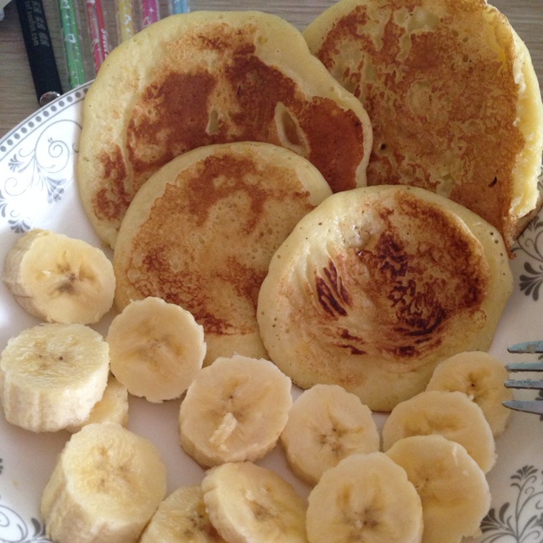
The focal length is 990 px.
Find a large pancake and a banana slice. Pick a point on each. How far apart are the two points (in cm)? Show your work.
Large pancake: pixel (212, 106), depth ≈ 33.8 cm
Banana slice: pixel (443, 423), depth ≈ 28.6 cm
Difference in the image plane ≈ 12.2 cm
Depth difference = 33.8 - 28.6 = 5.2 cm
Total distance = sqrt(difference in the image plane^2 + depth difference^2) = sqrt(12.2^2 + 5.2^2) = 13.3 cm
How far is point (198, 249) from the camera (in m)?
0.32
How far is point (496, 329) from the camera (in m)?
0.32
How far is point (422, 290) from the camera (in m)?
0.32
